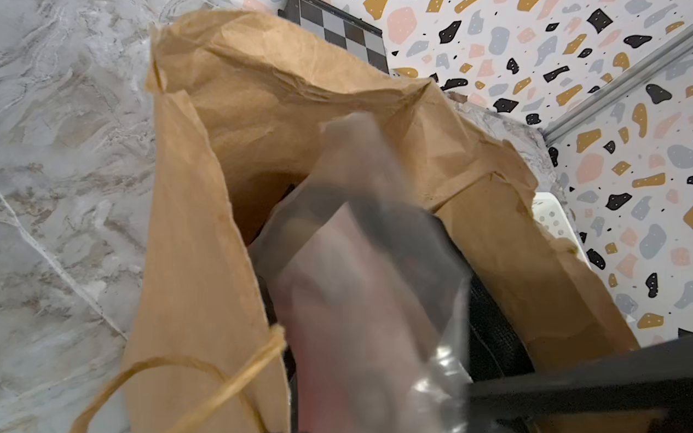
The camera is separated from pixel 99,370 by 0.270m.
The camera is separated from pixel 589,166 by 0.909m.
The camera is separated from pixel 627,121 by 0.868m.
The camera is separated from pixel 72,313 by 0.275m.
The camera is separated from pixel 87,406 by 0.253m.
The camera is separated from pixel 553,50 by 0.785m.
